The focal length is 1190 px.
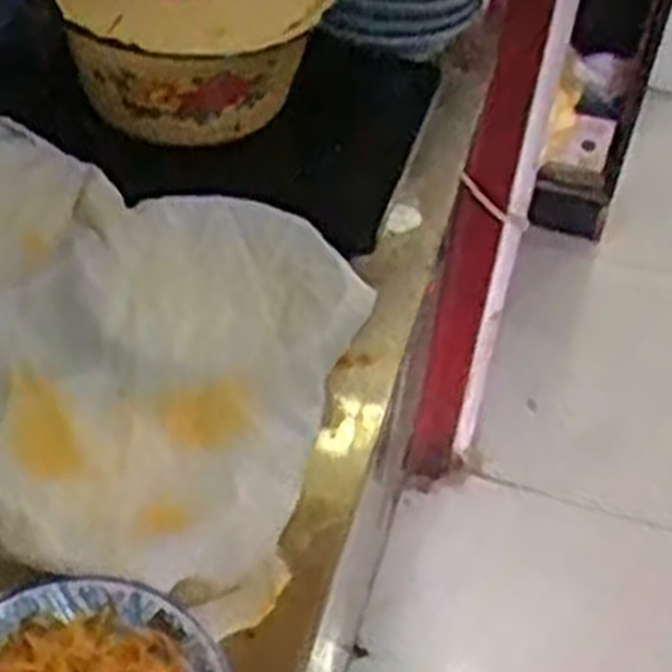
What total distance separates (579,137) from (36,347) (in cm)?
131.8

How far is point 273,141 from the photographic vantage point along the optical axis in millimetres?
1132

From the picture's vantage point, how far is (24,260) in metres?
0.86

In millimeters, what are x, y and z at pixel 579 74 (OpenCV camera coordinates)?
(377, -407, 1882)

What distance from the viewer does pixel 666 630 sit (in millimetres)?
1820

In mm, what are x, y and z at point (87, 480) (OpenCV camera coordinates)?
(-162, 94, 770)

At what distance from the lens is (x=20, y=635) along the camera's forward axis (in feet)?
2.23

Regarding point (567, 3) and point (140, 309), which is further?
point (567, 3)

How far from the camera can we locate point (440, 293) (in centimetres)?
161.7

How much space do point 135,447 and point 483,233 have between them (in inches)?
32.61

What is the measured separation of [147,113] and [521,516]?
110.0 cm

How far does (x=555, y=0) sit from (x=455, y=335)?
1.703 ft

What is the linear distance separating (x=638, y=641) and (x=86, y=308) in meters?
1.24

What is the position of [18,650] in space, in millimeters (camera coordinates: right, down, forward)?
(-179, 178, 668)

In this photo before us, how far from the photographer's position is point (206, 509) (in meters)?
0.77

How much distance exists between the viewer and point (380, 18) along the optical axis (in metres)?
1.03

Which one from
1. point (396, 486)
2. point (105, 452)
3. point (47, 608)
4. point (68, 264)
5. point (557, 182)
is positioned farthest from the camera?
point (557, 182)

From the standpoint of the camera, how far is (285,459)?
0.81m

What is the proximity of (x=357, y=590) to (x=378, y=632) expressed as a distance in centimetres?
6.6

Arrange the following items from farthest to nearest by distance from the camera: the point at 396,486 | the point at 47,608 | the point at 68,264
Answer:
the point at 396,486 → the point at 68,264 → the point at 47,608

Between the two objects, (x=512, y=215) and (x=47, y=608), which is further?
(x=512, y=215)

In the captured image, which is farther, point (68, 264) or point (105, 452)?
point (68, 264)

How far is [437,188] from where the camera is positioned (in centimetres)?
116.9
